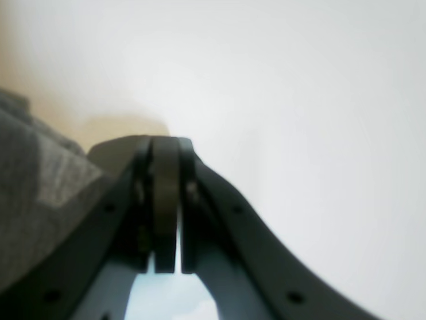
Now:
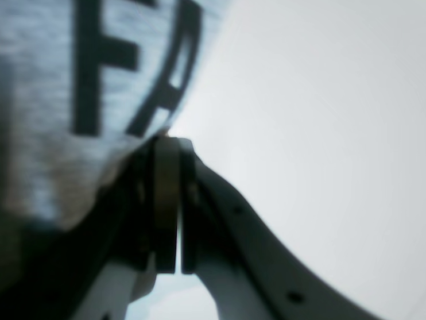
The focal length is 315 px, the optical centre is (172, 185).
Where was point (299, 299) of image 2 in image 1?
on the gripper
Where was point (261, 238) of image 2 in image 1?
on the gripper
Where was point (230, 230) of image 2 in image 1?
on the gripper
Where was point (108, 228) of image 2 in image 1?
on the gripper
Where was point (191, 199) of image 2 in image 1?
on the gripper
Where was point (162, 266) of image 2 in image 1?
on the gripper
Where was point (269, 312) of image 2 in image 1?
on the gripper
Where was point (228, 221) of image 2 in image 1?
on the gripper
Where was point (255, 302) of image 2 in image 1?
on the gripper
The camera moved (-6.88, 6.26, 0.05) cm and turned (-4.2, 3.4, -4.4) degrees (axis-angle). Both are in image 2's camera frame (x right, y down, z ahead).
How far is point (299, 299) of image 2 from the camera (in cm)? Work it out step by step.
Same point in image 1: it moves with the camera, so can't triangulate
Estimated depth: about 5.8 cm
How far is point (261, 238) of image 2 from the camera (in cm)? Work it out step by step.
Same point in image 1: it moves with the camera, so can't triangulate
Estimated depth: about 7.3 cm
